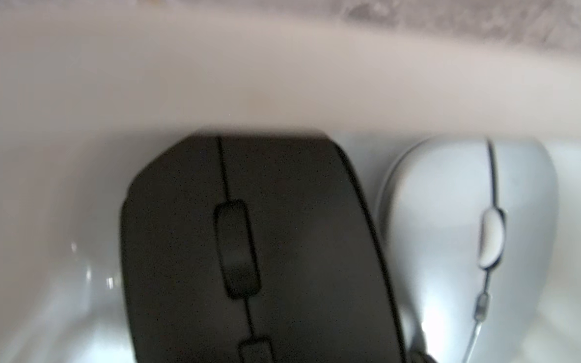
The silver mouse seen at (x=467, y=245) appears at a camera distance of 0.09 meters.
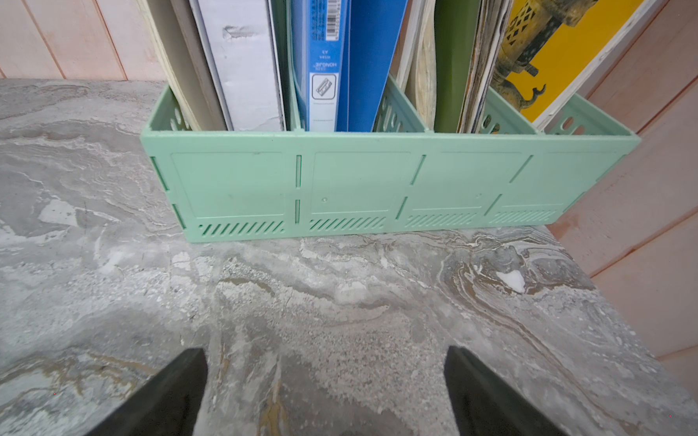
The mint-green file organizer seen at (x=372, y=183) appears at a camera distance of 0.18 meters.
